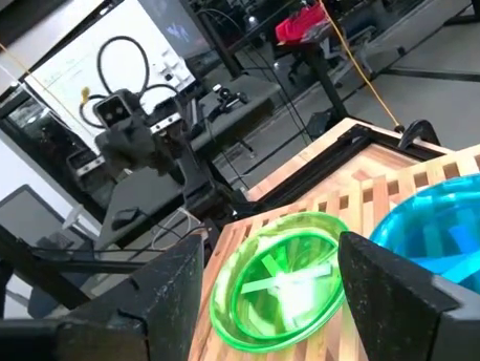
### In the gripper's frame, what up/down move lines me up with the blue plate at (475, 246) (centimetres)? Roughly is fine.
7 centimetres down

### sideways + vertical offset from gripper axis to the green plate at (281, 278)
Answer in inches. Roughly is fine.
1 inch right, then 6 inches down

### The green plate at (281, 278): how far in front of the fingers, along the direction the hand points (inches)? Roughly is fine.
8 inches

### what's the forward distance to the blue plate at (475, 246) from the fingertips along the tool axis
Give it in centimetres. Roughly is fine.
12 centimetres

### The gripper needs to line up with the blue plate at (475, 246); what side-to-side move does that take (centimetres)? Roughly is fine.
16 centimetres right

